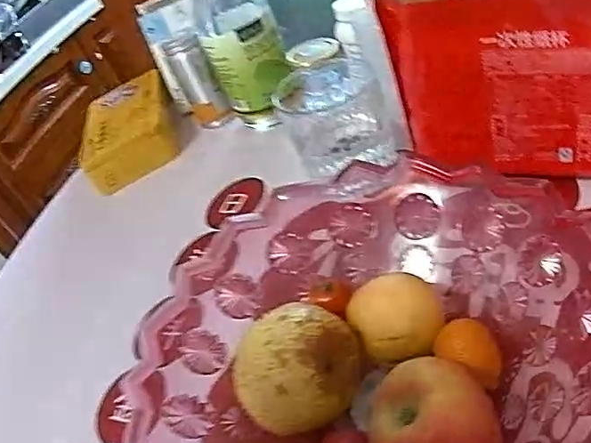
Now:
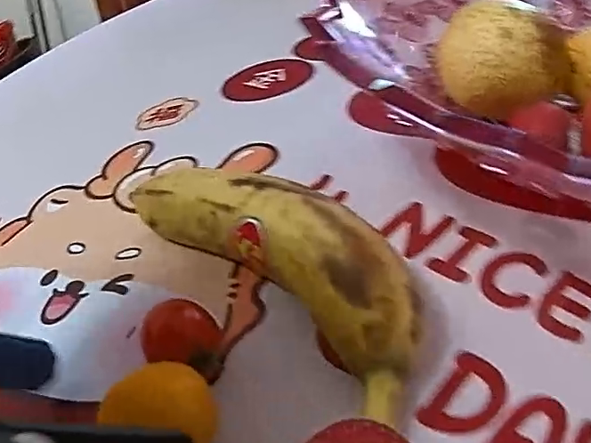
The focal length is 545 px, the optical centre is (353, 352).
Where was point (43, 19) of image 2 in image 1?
out of view
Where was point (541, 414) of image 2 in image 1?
out of view
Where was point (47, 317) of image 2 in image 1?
out of view
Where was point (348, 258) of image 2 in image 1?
out of view
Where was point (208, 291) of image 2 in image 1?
out of view
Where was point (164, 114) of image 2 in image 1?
out of view
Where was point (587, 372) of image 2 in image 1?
out of view
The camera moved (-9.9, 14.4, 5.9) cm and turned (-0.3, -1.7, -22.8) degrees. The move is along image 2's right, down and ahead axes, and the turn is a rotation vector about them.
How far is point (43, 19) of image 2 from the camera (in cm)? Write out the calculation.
In image 1: out of view, so can't triangulate
Depth by eye ≈ 106.6 cm
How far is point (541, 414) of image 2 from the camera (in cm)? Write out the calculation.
In image 1: out of view, so can't triangulate
Depth by eye ≈ 16.1 cm
